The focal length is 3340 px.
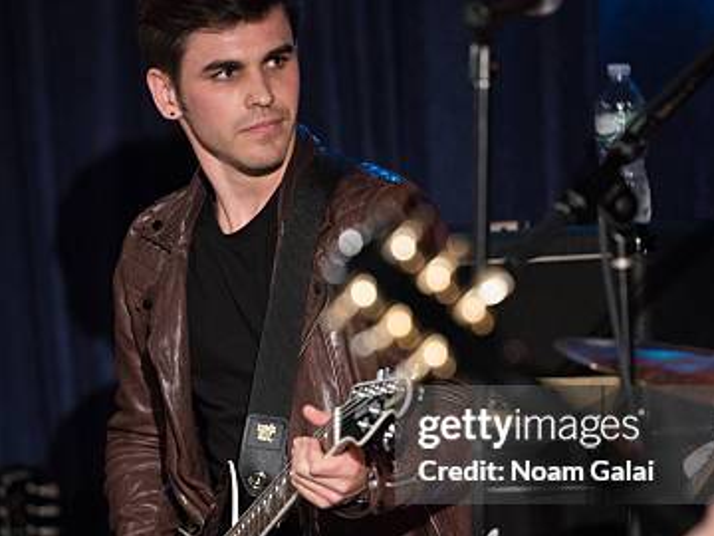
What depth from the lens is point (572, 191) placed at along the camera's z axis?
219 inches

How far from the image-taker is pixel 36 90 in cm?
982

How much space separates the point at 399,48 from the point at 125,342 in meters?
2.34

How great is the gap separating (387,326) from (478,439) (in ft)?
1.48

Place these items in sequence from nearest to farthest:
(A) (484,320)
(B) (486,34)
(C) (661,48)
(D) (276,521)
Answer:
(B) (486,34)
(D) (276,521)
(A) (484,320)
(C) (661,48)

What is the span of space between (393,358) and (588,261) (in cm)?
127

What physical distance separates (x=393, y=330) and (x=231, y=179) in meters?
0.52

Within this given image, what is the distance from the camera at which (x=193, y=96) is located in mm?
6821

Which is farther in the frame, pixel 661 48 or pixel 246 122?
pixel 661 48

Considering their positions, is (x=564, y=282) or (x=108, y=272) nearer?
(x=564, y=282)

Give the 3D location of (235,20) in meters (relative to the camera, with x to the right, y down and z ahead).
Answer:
(-0.24, -0.50, 6.71)

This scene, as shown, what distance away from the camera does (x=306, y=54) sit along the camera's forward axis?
30.7 ft

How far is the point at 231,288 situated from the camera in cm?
688

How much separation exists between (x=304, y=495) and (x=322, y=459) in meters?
0.12

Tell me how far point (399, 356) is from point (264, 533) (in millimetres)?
512

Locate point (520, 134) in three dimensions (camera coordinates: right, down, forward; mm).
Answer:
(445, -364, 9102)

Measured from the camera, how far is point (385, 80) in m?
9.26

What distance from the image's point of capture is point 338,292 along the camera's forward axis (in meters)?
6.56

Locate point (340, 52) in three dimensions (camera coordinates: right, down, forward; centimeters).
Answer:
(-5, -60, 932)

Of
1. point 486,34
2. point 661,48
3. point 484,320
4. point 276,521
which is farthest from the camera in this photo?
point 661,48

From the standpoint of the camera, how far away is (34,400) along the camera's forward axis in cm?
987

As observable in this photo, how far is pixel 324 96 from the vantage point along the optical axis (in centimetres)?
931
